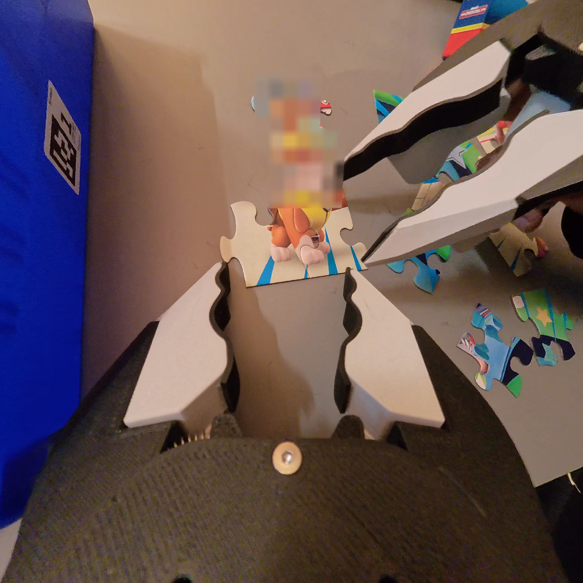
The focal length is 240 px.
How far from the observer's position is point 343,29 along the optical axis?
0.803 feet

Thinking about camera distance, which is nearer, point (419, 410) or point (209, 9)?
point (419, 410)

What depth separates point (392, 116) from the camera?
0.140 metres

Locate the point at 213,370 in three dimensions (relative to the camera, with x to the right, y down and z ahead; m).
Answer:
(-0.023, 0.024, 0.073)

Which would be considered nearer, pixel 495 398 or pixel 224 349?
pixel 224 349

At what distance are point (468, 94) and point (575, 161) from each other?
59mm

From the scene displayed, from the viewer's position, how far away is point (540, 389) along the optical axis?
0.186 meters

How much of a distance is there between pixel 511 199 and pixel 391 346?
0.079 meters

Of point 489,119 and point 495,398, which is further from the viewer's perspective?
point 495,398

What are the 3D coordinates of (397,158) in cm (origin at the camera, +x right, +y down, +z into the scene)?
(6.9, -8.6, 15.9)

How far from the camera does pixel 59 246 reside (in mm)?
108

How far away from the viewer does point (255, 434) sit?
0.435 feet

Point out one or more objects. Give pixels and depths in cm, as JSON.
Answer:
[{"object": "grey bench", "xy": [176, 126], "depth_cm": 17.0}]

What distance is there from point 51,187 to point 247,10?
0.800ft

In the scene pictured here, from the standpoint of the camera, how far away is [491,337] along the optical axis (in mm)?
188

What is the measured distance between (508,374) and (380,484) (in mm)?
200

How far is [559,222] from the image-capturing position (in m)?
0.247

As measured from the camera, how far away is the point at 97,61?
0.553 ft
